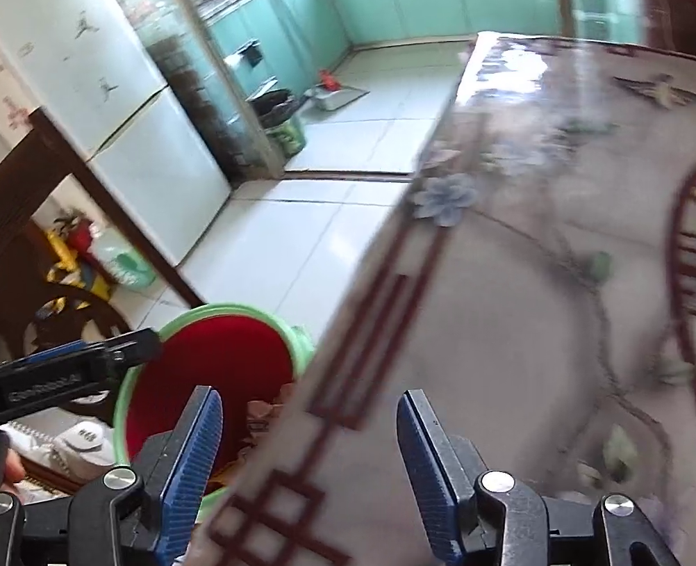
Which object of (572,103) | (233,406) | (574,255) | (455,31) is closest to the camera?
(574,255)

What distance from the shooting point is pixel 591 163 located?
33.6cm

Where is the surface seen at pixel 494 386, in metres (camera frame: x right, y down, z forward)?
(0.091, 0.062, 0.248)

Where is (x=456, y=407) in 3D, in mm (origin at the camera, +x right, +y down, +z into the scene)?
(67, 74, 247)

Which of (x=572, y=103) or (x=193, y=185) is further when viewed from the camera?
(x=193, y=185)

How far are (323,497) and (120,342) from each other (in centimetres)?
14.8

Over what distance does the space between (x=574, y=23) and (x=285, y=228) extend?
1.228 m

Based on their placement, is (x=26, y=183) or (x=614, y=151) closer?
(x=614, y=151)

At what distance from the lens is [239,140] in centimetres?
178.7

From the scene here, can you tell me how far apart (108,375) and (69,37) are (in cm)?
148.6

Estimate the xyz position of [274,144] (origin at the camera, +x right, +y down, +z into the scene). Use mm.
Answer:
(-323, -623, 1836)

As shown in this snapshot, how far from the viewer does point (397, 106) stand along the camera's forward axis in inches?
77.08

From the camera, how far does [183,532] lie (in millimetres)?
74

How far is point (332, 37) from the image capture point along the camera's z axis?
2.382 m

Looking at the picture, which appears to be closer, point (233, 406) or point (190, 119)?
point (233, 406)

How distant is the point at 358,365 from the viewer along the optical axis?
28.7 centimetres

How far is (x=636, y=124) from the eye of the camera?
1.149 ft

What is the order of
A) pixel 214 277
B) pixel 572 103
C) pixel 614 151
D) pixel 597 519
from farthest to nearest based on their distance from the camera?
pixel 214 277, pixel 572 103, pixel 614 151, pixel 597 519

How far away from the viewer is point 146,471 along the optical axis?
79 millimetres

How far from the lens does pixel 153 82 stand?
1407 millimetres

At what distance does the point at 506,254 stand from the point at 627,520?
0.260 meters

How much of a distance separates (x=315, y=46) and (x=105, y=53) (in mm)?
1377

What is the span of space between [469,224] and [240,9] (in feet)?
6.430
